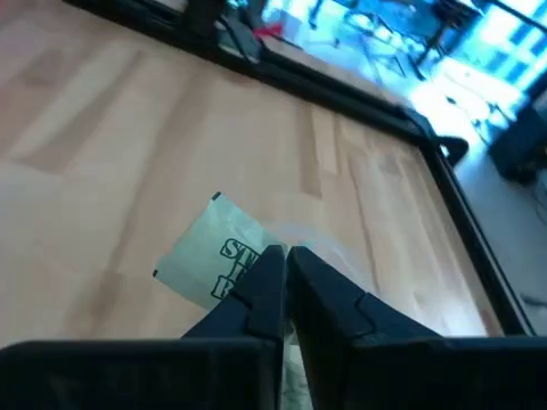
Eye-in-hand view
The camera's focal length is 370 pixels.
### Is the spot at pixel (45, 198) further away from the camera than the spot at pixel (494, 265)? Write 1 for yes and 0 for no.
0

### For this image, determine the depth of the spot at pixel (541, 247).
roughly 252.9cm

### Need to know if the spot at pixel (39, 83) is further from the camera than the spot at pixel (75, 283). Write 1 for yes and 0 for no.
1

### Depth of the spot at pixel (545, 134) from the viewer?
roughly 291.0cm

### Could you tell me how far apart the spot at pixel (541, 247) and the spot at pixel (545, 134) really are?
roughly 95.6cm

